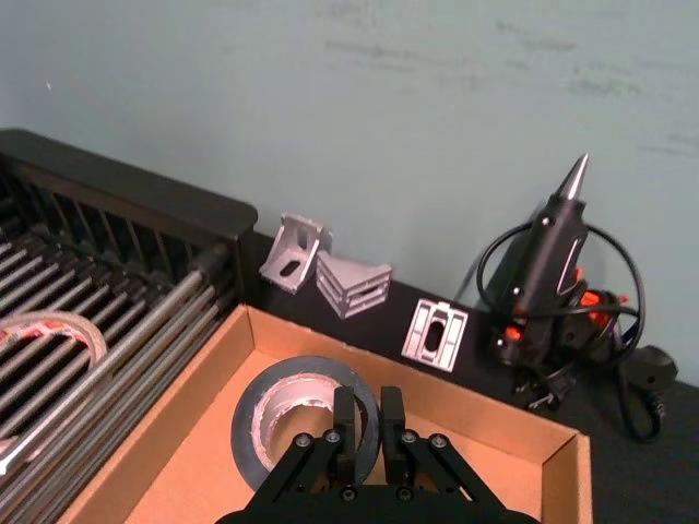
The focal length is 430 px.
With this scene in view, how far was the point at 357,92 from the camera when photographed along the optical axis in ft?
0.887

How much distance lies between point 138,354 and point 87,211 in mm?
141

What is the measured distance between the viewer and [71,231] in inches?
12.22

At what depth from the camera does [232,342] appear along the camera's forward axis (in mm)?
252

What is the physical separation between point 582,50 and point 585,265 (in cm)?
13.0

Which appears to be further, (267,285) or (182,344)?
(267,285)

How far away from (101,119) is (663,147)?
43.4 centimetres

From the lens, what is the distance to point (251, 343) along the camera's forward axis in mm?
276

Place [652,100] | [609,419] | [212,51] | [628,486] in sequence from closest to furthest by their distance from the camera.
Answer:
[652,100] < [628,486] < [609,419] < [212,51]

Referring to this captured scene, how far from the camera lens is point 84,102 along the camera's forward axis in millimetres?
387

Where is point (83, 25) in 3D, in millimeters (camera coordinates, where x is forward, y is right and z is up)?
(335, -211, 191)

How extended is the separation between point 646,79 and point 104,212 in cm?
31.3

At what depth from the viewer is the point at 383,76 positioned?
0.846ft

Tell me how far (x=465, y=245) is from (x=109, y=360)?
0.743 feet

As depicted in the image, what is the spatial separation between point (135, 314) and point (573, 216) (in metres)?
0.275

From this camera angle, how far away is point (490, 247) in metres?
0.276

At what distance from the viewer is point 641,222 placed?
244 millimetres

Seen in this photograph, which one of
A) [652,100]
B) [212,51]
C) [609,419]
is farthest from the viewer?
[212,51]

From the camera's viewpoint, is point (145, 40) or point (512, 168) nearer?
point (512, 168)

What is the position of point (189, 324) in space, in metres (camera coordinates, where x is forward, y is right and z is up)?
(0.232, -0.088, -0.030)

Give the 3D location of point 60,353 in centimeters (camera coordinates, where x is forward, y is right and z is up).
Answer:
(25.6, -17.5, -5.1)

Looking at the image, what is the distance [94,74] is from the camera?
1.184ft

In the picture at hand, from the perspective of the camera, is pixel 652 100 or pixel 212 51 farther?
pixel 212 51
